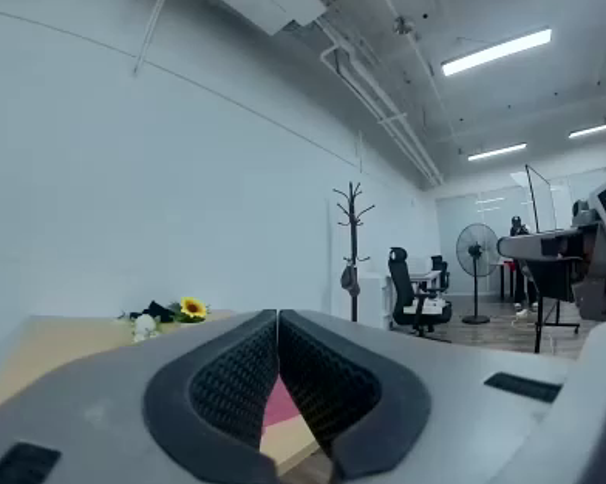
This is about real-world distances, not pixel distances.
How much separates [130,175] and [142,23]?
1014 mm

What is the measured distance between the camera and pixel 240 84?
4.755ft

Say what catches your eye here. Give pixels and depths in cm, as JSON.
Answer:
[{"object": "standing fan", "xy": [476, 266], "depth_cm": 312.7}]

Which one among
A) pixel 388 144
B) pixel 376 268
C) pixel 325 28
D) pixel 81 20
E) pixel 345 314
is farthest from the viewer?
pixel 388 144

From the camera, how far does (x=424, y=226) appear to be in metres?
4.95

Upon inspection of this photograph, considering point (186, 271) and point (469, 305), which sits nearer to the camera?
point (186, 271)

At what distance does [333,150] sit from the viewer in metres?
2.36

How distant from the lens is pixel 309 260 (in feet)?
6.50

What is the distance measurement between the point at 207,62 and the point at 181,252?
4.285 feet

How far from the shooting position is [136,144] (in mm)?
940

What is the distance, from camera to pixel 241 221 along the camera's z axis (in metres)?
1.47

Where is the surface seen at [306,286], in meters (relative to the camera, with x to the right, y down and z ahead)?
(0.034, 0.367, 1.935)

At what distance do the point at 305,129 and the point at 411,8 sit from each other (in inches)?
77.11

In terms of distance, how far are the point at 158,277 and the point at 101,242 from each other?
1.087 ft

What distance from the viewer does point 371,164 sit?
3.08 metres

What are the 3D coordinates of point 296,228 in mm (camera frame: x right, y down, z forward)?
(-53, -109, 1863)

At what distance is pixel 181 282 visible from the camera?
115.5cm

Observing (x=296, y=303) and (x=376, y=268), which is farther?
(x=376, y=268)
